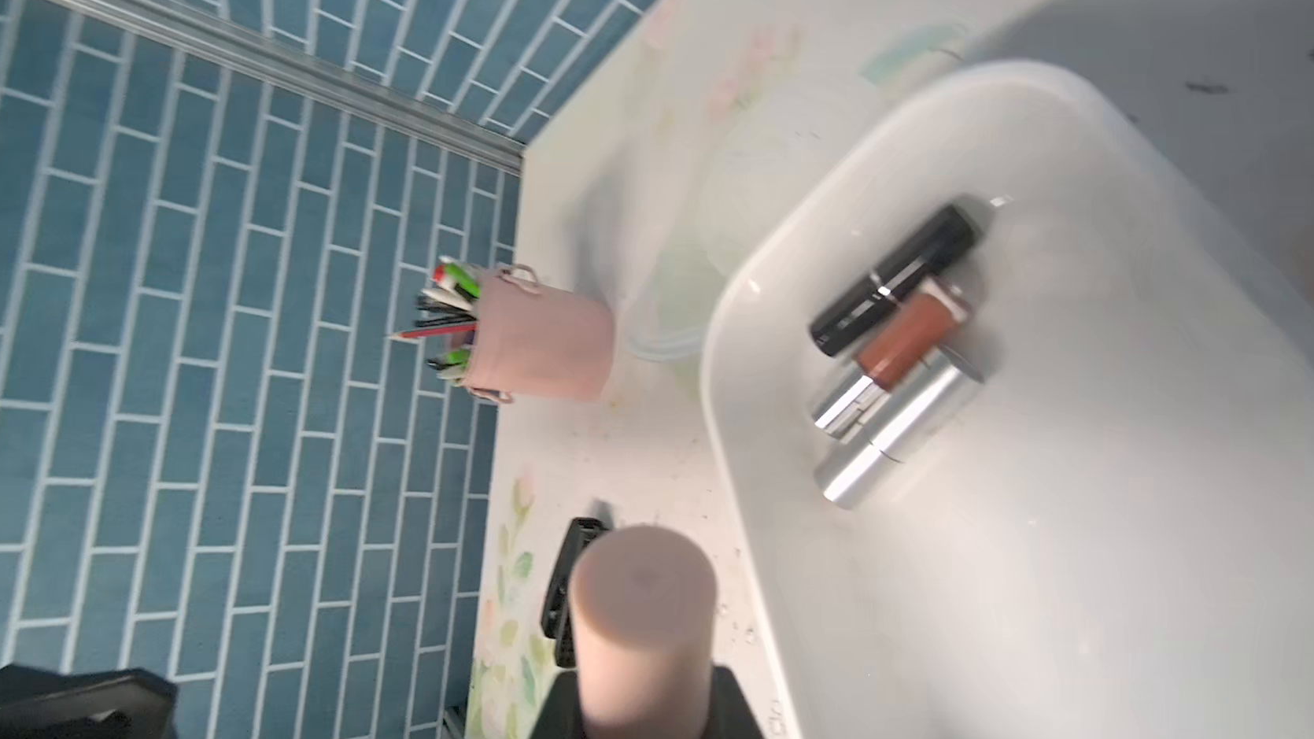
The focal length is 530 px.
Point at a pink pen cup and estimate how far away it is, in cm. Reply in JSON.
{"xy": [543, 338], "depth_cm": 42.7}
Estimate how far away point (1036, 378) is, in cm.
19.5
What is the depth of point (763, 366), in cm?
26.6
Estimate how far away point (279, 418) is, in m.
0.625
